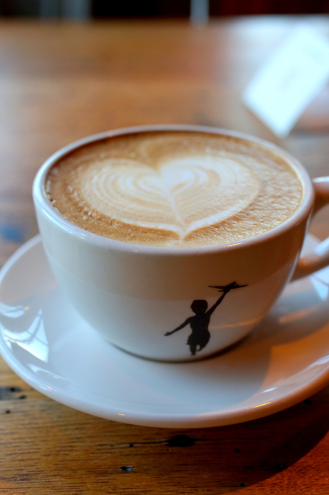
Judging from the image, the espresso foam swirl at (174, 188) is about 0.093 meters long.
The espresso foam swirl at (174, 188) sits 0.247 meters from the camera.
